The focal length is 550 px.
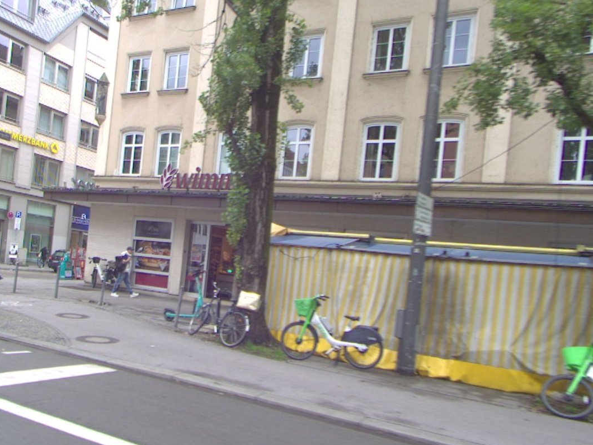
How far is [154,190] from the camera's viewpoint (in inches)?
811

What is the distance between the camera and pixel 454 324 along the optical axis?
9952mm

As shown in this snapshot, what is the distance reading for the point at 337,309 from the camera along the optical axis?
1079 centimetres

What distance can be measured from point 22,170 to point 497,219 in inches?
1218

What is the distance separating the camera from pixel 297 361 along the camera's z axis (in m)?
9.56

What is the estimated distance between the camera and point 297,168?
61.5ft

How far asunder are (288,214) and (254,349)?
27.6ft

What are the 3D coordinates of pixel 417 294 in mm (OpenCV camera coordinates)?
(1989, 1184, 9652)

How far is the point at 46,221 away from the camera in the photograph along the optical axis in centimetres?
3790

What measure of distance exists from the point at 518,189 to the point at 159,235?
1175 cm

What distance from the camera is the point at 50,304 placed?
13601 mm

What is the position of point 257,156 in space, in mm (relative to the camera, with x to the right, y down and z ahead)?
(-768, -1218, 10824)

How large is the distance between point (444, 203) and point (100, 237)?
1313 centimetres

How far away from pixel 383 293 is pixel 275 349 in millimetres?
2272

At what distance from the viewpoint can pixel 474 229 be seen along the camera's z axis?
53.2 feet

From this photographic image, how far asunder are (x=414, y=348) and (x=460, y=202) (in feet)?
21.0

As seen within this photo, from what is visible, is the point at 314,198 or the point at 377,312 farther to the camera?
the point at 314,198

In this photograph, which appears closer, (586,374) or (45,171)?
(586,374)

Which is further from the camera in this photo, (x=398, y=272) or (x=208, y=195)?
(x=208, y=195)

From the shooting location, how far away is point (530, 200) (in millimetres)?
15869

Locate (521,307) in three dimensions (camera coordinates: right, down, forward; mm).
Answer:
(3588, 1345, 9575)

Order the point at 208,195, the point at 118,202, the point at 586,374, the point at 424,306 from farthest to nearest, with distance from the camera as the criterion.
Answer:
the point at 118,202
the point at 208,195
the point at 424,306
the point at 586,374

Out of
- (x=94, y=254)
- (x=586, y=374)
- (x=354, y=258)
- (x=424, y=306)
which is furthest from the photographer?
(x=94, y=254)
